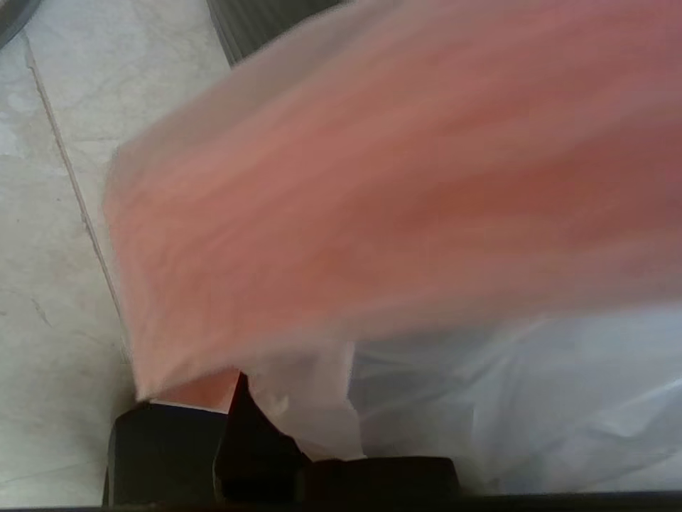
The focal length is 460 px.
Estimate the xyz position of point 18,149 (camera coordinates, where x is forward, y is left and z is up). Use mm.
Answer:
(301, 226, 75)

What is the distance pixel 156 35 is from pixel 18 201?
6.56 inches

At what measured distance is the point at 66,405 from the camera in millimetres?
506

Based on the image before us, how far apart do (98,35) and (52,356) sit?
1.089 feet

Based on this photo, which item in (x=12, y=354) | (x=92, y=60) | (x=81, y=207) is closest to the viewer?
(x=92, y=60)

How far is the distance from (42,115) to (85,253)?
12.6cm

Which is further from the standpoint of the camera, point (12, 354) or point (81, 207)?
point (12, 354)

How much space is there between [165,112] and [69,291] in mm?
198

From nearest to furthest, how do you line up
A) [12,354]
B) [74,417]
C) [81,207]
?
[81,207], [12,354], [74,417]

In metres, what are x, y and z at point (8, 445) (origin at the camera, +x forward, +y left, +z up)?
(0.522, 0.409, -0.233)

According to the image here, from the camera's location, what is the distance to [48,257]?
36.7 centimetres

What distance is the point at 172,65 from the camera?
0.982 feet

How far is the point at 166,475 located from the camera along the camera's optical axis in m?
0.396

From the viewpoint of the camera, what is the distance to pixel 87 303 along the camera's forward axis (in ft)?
1.356

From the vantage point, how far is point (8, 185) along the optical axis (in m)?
0.316

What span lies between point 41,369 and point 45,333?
5.9 centimetres

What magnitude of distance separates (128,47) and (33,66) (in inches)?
2.37

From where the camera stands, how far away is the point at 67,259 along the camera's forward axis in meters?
0.374

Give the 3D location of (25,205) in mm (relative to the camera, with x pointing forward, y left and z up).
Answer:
(330, 242, 39)

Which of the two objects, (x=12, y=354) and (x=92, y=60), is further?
(x=12, y=354)

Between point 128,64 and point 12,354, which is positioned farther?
point 12,354

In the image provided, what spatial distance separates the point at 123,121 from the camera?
313 millimetres

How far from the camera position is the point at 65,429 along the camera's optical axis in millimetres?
537
